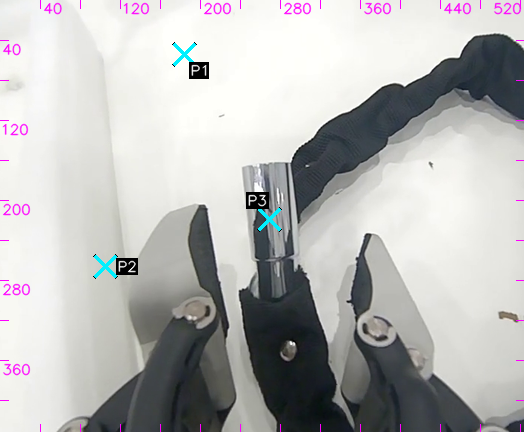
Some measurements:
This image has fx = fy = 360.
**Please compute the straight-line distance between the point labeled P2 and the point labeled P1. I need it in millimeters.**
Around 139 mm

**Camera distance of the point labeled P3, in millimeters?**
Around 122 mm

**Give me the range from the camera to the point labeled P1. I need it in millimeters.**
Around 225 mm

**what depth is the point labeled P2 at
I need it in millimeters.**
Around 158 mm

